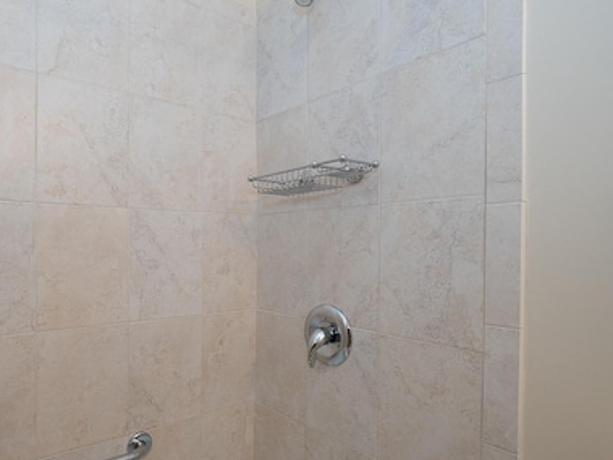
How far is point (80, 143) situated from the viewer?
1.06 m

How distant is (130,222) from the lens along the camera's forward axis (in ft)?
3.81

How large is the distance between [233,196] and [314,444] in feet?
2.74

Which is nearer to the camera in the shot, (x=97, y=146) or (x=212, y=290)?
(x=97, y=146)

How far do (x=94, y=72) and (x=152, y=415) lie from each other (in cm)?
102

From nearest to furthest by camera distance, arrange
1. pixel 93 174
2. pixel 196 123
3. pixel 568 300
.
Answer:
pixel 568 300
pixel 93 174
pixel 196 123

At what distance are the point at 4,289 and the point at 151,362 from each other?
472mm

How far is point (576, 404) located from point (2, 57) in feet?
4.78

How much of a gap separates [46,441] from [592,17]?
1513 mm

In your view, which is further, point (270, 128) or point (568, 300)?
point (270, 128)

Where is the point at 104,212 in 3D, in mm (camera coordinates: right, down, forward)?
(-576, -48, 1106)

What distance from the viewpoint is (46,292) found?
3.22ft

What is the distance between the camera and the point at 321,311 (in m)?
1.27

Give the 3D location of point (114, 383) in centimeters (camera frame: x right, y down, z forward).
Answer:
(-56, 44, 111)

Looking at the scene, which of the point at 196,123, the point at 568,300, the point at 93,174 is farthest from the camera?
the point at 196,123

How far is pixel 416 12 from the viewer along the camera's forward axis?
3.72 feet

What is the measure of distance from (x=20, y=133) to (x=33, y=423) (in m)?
0.75

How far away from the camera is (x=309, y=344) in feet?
4.02

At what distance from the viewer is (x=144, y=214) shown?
1195 millimetres

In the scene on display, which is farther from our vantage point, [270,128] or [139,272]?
[270,128]

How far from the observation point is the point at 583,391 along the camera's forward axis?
2.89ft

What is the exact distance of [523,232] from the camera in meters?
0.95

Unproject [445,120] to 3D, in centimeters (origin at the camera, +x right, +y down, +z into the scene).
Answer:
(30, -25, 107)
